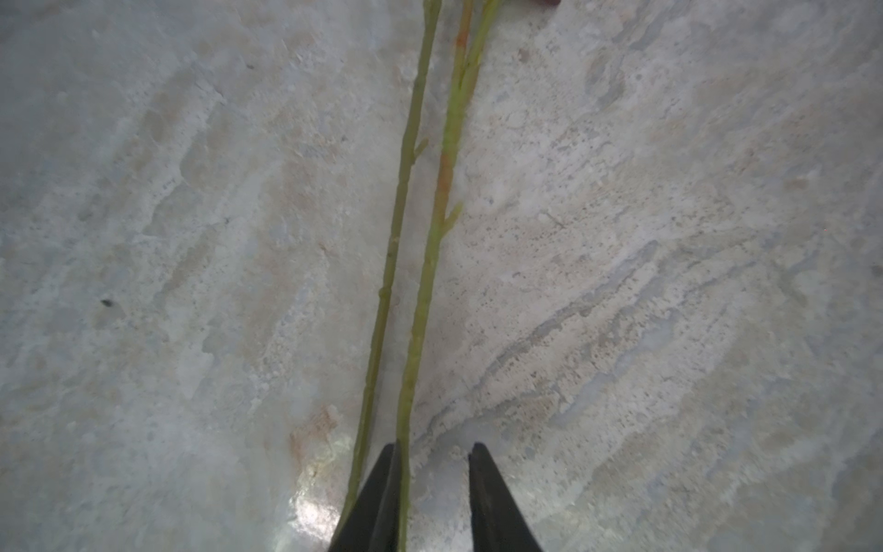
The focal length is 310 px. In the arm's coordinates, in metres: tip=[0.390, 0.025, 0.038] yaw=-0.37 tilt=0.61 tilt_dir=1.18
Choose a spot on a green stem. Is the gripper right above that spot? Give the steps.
Green stem: pixel (421, 87)
Spot straight below the gripper: (430, 434)
Error right in the picture ≈ -0.003 m
Error up in the picture ≈ 0.133 m
Picture right, in the arm's axes = (cos(yaw), sin(yaw)) = (cos(-0.37), sin(-0.37)) = (0.932, -0.362)
Picture up, in the arm's axes = (-sin(yaw), cos(yaw)) = (0.362, 0.932)
Move = error right × picture right + error up × picture up = -0.003 × (0.932, -0.362) + 0.133 × (0.362, 0.932) = (0.045, 0.125) m
Goal = tip + move = (0.390, 0.025) + (0.045, 0.125) = (0.435, 0.150) m
Distance to move = √(0.045² + 0.125²) = 0.133 m
Lined up (within 0.02 m)? 0.133 ≥ 0.02, so no
